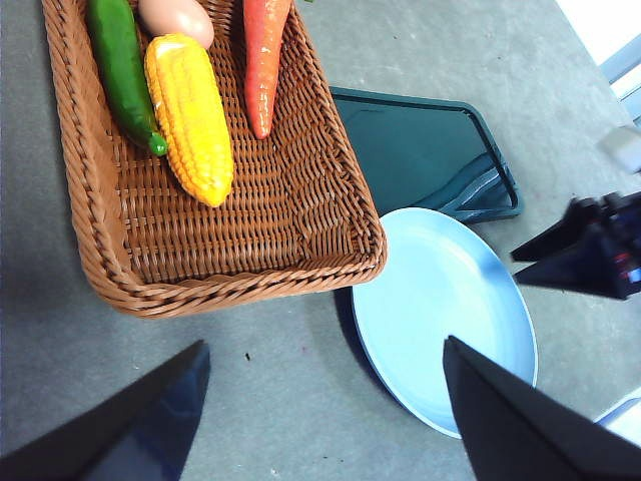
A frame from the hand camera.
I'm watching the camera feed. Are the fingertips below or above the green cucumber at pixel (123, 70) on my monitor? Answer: below
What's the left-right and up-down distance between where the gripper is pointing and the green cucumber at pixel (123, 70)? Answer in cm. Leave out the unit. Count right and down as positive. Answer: [-14.1, -7.1]
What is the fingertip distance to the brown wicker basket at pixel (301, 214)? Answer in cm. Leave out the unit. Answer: 24.8
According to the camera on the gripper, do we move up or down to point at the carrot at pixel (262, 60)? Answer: up
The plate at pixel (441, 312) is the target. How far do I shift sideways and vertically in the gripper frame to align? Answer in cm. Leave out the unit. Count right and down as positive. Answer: [10.3, 13.7]
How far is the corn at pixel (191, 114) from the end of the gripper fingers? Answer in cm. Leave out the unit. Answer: 23.3
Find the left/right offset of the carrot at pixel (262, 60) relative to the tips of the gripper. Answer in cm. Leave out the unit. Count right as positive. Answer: -5.4
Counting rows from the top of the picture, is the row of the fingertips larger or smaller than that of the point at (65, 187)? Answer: larger
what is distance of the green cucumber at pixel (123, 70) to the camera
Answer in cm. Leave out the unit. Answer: 31.3
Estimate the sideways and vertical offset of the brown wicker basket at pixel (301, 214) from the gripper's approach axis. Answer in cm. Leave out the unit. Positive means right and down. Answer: [-2.2, 3.7]
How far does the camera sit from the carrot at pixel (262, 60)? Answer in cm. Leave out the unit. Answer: 37.3
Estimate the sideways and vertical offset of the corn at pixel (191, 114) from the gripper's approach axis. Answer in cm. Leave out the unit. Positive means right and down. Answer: [-9.2, -4.3]
